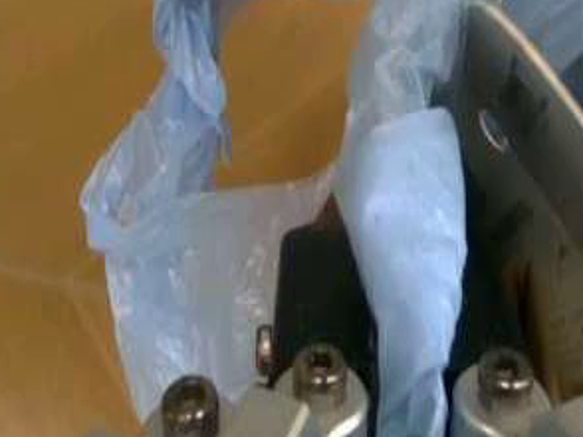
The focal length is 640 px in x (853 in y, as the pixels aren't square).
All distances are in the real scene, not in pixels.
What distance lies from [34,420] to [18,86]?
0.141 meters

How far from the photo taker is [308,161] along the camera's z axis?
1.250 ft

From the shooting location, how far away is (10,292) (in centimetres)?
32.1

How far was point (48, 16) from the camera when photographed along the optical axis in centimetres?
38.0

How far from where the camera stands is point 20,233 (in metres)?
0.332

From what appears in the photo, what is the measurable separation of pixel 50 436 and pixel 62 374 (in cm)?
2.2

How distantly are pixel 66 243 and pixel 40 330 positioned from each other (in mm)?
36

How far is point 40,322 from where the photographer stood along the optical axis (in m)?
0.319

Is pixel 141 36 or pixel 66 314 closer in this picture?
pixel 66 314

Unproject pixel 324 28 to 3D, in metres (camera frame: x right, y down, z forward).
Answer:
(0.022, -0.092, 0.415)

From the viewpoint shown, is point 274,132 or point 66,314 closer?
point 66,314

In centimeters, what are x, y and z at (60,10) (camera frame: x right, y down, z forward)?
(-13.5, -9.1, 38.3)

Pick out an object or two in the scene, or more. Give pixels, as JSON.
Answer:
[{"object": "blue plastic bag", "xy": [407, 249]}]

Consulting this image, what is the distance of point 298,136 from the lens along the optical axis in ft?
1.257

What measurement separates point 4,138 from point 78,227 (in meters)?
0.056

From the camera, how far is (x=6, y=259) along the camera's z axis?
1.070 ft

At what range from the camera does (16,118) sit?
1.161ft
